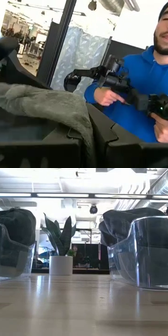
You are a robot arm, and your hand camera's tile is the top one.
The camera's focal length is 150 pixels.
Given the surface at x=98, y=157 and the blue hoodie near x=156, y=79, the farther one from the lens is the blue hoodie near x=156, y=79.
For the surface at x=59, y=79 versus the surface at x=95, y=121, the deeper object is the surface at x=59, y=79.
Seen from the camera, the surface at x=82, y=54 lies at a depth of 100.9 inches.
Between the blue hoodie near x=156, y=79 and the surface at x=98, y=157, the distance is 28.6 inches.
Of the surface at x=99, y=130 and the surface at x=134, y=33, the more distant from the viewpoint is the surface at x=134, y=33.
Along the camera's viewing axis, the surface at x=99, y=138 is 2.7 inches out.
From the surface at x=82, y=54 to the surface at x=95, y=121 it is 99.9 inches.
